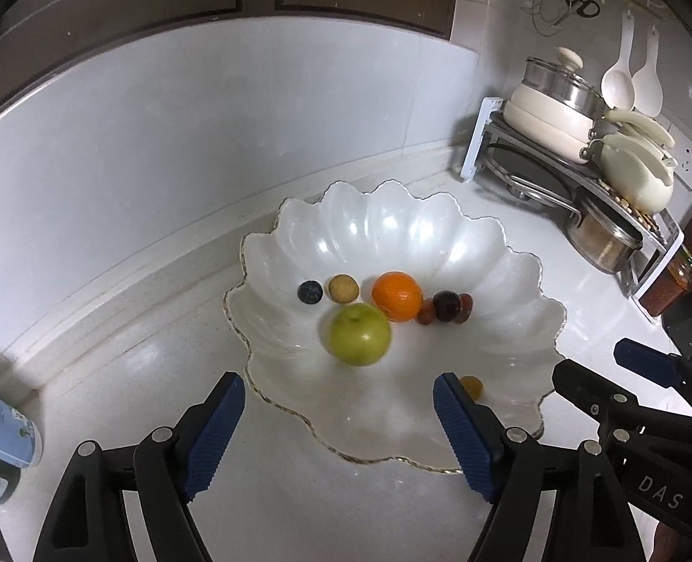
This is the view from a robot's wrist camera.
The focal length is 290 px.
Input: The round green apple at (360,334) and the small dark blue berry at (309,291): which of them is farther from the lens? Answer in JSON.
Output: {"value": "small dark blue berry"}
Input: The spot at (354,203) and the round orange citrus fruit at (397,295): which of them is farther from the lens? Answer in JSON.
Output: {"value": "spot at (354,203)"}
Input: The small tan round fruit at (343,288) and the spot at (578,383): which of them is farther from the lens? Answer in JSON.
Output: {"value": "small tan round fruit at (343,288)"}
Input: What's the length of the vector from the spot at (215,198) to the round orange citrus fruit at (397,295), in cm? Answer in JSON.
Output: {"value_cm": 19.7}
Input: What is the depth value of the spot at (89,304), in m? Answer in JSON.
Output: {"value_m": 0.202}
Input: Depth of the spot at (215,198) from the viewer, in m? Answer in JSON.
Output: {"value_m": 0.261}
